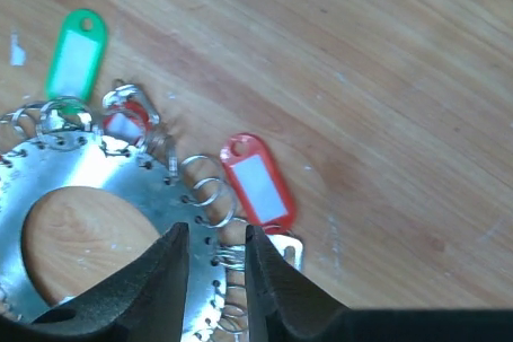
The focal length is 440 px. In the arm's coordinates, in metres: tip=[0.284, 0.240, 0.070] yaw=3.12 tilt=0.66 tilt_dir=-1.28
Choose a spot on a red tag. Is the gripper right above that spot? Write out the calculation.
Red tag: pixel (254, 175)
Where the gripper would land: (247, 192)
Error right in the image: about 0.003 m
Error up in the image: about 0.008 m
Image right, in the arm's axes = (cos(yaw), sin(yaw)) = (cos(3.12), sin(3.12)) = (-1.000, 0.022)
Image up, in the arm's axes = (-sin(yaw), cos(yaw)) = (-0.022, -1.000)
Move = error right * image right + error up * image up = 0.003 * (-1.000, 0.022) + 0.008 * (-0.022, -1.000) = (-0.003, -0.008) m
Target = tip + move = (0.284, 0.240) + (-0.003, -0.008) = (0.281, 0.232) m
Distance to move = sqrt((-0.003)^2 + (-0.008)^2) = 0.009 m
Lined up (within 0.02 m)? 0.009 < 0.02, so yes
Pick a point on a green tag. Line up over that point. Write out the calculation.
Green tag: pixel (83, 33)
Where the gripper would land: (247, 192)
Error right in the image: about -0.076 m
Error up in the image: about 0.070 m
Image right, in the arm's axes = (cos(yaw), sin(yaw)) = (cos(3.12), sin(3.12)) = (-1.000, 0.022)
Image up, in the arm's axes = (-sin(yaw), cos(yaw)) = (-0.022, -1.000)
Move = error right * image right + error up * image up = -0.076 * (-1.000, 0.022) + 0.070 * (-0.022, -1.000) = (0.074, -0.072) m
Target = tip + move = (0.284, 0.240) + (0.074, -0.072) = (0.358, 0.168) m
Distance to move = sqrt(0.074^2 + (-0.072)^2) = 0.103 m
Lined up before the move (within 0.02 m)? 0.103 >= 0.02, so no
